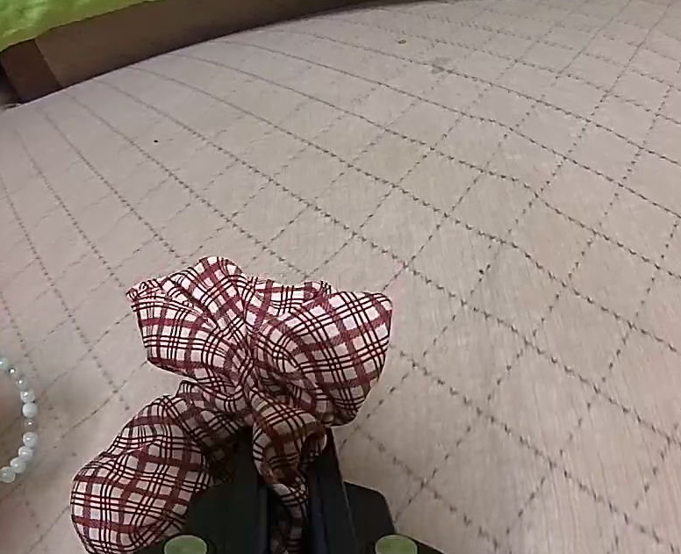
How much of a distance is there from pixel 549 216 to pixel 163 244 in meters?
0.204

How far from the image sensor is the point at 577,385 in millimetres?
185

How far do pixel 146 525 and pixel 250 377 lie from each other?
0.129 feet

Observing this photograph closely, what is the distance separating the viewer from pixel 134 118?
1.297 ft

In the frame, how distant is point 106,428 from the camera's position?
0.717ft

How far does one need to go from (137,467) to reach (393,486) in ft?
0.330

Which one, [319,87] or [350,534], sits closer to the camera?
[350,534]

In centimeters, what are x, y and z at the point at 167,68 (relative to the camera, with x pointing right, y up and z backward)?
(-15.5, 19.4, -45.3)

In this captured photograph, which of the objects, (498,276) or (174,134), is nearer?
(498,276)

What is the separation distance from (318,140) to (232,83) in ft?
0.400

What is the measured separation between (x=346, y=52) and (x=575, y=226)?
23.2 cm

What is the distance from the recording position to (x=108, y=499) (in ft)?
0.330

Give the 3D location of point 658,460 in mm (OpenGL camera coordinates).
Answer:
(113, -61, -157)

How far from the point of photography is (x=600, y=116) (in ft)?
0.891

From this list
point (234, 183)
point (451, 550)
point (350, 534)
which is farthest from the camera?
point (234, 183)

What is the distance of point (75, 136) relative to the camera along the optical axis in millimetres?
412

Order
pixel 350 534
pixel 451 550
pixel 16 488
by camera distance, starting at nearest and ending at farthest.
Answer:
pixel 350 534 → pixel 451 550 → pixel 16 488

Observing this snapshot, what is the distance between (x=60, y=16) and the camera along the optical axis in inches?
16.38

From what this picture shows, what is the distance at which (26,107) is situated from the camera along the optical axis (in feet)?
1.698

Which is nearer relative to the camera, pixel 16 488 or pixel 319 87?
pixel 16 488

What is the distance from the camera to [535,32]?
348 mm

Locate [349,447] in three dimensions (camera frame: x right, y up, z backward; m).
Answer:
(0.004, -0.062, -0.191)

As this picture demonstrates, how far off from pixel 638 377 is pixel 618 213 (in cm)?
8.4
